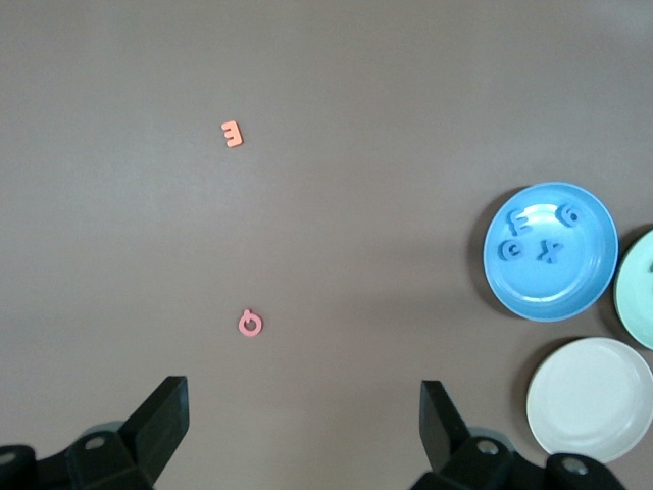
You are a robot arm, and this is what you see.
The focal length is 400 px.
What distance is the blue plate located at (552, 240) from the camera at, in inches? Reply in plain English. Looks like 22.7 in.
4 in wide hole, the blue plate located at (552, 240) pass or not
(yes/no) No.
